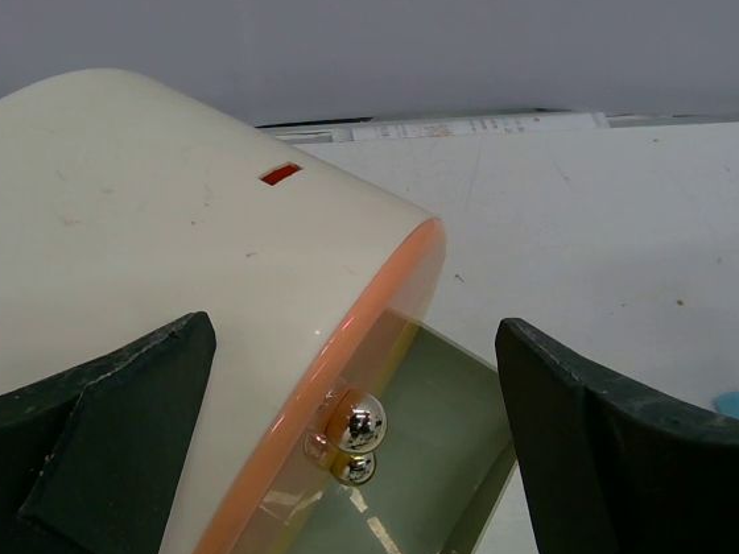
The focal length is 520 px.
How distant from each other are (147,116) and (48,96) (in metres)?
0.039

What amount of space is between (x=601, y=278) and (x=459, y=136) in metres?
0.204

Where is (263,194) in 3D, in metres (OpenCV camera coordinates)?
(-0.038, -0.030, 0.185)

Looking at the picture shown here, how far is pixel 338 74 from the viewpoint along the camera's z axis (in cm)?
50.7

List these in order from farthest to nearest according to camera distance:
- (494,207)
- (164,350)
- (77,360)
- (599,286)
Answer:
(494,207) → (599,286) → (77,360) → (164,350)

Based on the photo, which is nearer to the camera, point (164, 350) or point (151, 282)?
point (164, 350)

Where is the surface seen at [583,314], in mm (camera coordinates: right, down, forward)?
(188, 33, 453)

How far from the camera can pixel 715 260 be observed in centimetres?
49.5

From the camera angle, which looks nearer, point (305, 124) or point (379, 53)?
point (379, 53)

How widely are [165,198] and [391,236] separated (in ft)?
0.259

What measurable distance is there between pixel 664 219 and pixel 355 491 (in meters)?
0.398

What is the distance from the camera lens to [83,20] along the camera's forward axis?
41.5 centimetres

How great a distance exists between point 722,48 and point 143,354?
667 millimetres

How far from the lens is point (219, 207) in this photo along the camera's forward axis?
0.583 feet

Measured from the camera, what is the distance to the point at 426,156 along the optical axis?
1.730ft

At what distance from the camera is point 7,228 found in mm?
167

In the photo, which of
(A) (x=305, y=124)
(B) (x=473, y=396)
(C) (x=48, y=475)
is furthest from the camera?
(A) (x=305, y=124)

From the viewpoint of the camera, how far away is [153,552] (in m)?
0.112

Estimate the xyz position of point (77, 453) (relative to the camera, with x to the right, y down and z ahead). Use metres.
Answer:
(-0.047, 0.028, 0.083)

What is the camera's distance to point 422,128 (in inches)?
21.83

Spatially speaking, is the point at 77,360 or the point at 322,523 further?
the point at 322,523

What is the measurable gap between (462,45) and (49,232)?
1.440ft

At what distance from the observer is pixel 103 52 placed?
1.453 feet
